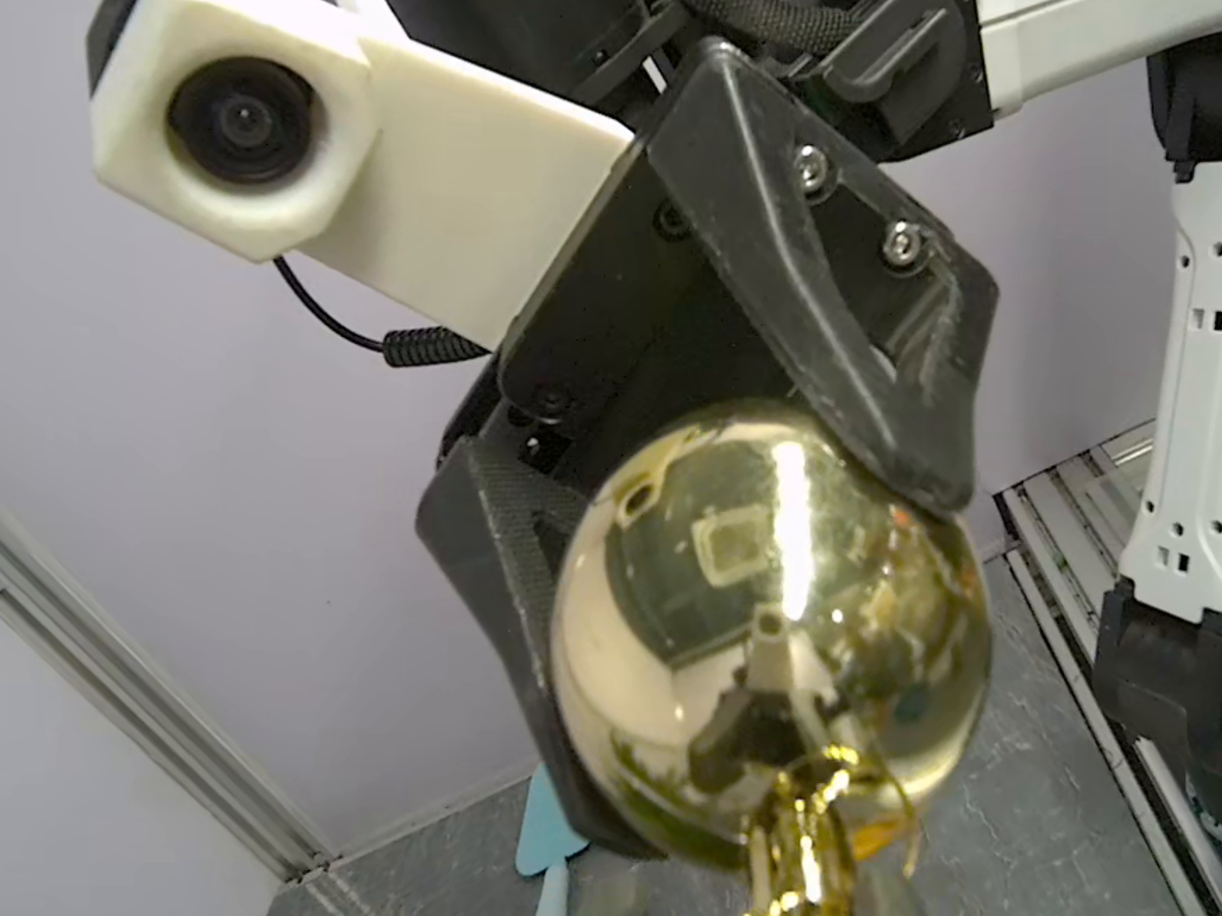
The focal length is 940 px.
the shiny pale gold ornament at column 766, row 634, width 4.6 cm
